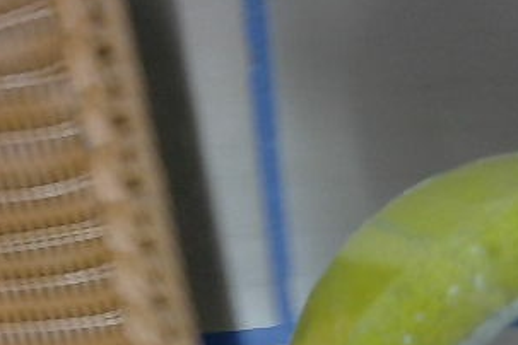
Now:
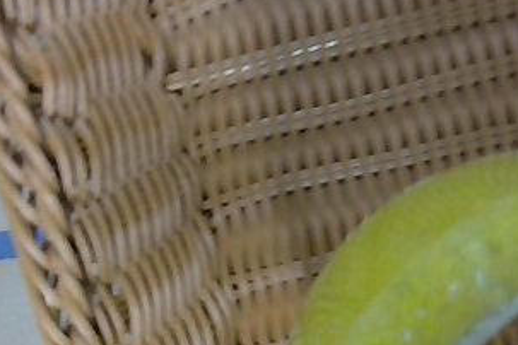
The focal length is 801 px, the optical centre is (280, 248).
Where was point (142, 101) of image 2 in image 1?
out of view
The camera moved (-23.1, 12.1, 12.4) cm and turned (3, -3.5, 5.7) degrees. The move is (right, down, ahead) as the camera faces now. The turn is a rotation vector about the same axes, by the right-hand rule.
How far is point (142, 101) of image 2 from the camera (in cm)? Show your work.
In image 1: out of view, so can't triangulate
Depth: about 23.5 cm
